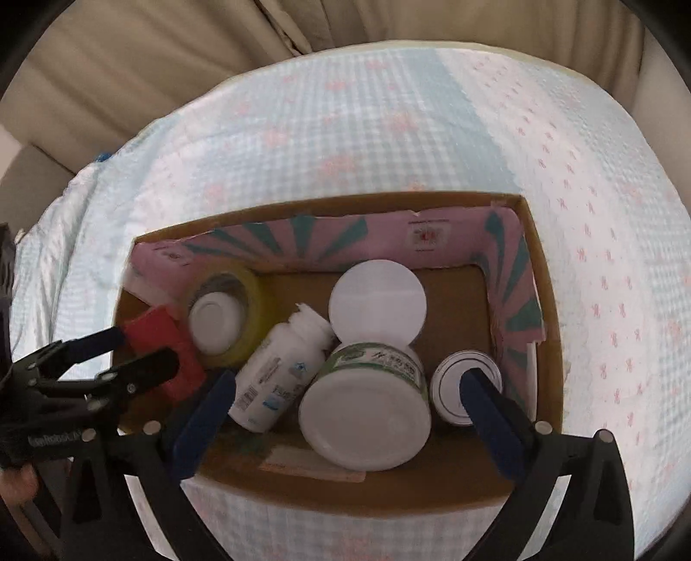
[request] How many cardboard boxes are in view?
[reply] One
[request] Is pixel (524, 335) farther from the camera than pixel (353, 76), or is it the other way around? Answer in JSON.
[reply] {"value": "pixel (353, 76)"}
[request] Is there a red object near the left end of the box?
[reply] Yes
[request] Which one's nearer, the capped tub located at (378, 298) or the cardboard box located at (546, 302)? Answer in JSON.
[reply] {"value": "cardboard box"}
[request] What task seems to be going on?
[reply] Picking or packing items in a box
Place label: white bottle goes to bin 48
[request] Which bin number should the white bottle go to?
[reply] Bin 48
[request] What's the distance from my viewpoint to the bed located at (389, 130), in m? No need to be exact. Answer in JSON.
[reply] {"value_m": 0.27}
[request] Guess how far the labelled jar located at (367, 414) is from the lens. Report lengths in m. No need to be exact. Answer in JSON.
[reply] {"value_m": 0.12}
